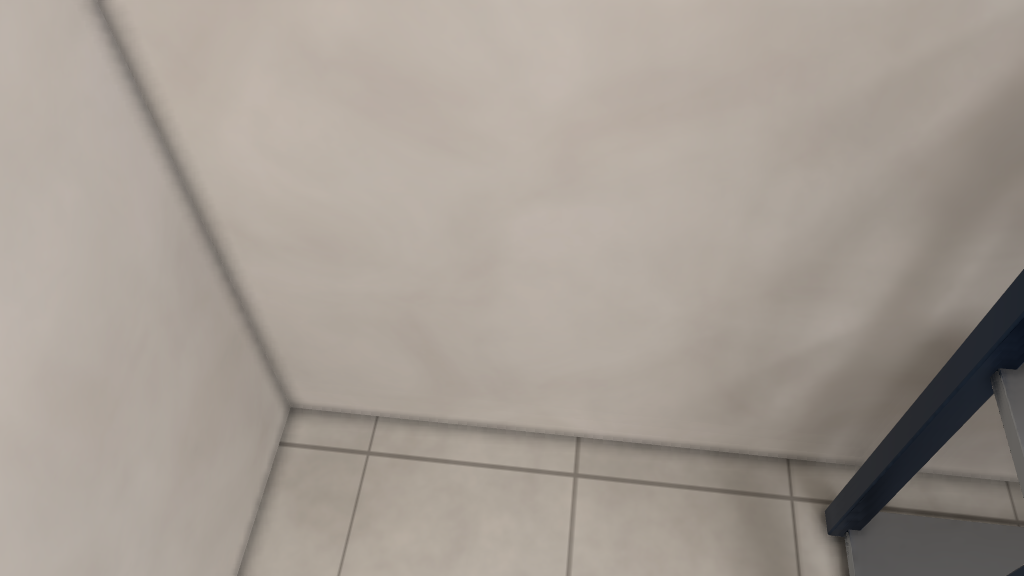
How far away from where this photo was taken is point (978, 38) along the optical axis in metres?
0.963

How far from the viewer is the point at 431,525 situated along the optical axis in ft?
5.905

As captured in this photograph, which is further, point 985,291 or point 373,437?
point 373,437

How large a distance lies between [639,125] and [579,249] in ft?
0.965

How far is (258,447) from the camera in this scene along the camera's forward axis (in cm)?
179.3

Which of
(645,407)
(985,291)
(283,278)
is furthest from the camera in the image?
(645,407)

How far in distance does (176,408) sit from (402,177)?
0.581 meters

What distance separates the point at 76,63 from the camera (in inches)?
40.96

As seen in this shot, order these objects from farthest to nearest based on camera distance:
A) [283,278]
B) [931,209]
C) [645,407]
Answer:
[645,407], [283,278], [931,209]

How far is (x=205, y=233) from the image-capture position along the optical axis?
144.5 cm

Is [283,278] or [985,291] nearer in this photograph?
[985,291]

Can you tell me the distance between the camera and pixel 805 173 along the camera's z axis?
1.168 m

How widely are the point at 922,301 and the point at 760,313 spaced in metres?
0.268

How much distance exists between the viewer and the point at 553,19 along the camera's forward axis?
1011 millimetres

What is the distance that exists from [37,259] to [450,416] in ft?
3.556

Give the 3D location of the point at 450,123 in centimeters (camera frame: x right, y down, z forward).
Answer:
(-9.1, -24.3, 117.1)

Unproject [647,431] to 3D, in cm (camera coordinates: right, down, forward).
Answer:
(31.9, 33.8, 186.6)

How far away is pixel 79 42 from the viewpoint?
104.3cm

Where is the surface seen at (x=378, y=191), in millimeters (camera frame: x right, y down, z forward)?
(-220, -159, 1308)

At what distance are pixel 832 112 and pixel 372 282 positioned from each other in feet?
2.817

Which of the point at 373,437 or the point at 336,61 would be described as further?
the point at 373,437

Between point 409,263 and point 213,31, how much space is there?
52.7 centimetres

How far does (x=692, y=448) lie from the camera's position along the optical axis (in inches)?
75.12
